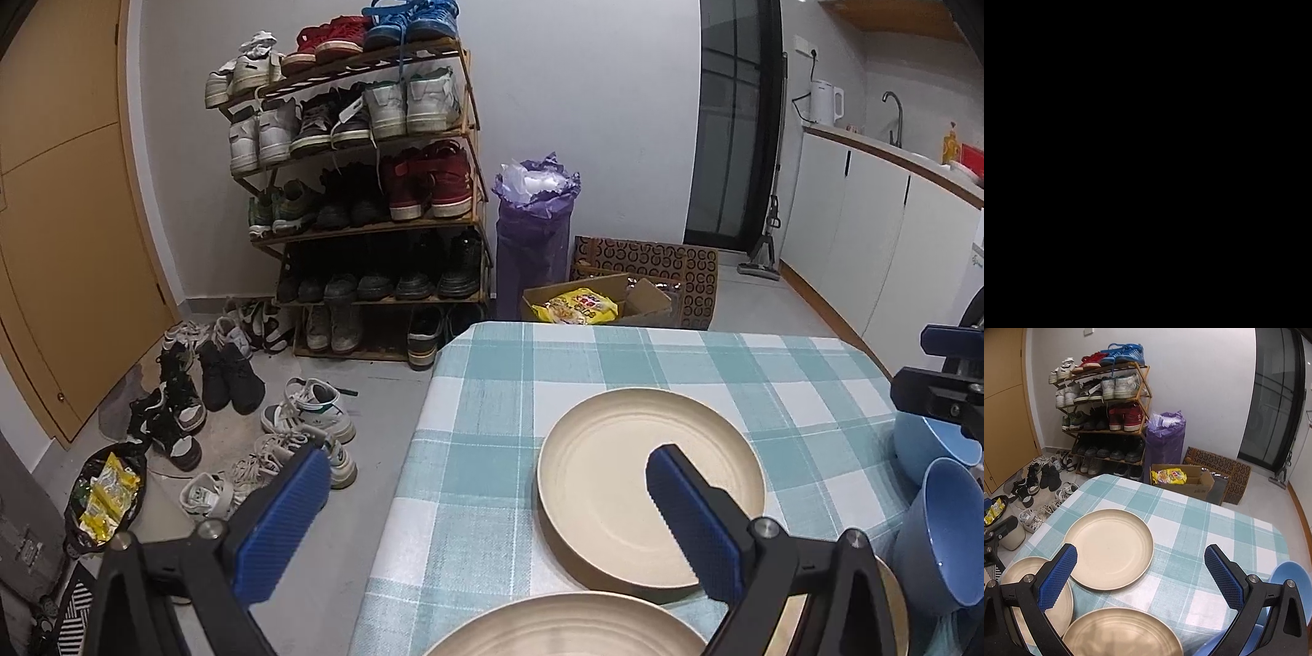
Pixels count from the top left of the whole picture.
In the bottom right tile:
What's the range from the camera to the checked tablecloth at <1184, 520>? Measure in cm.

38.2 cm

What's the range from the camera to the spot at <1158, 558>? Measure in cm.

30.0 cm

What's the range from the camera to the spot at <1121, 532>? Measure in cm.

33.8 cm

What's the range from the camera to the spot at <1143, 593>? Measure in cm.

24.1 cm

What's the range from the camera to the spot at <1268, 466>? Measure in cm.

141.0 cm

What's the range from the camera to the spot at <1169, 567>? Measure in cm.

28.6 cm

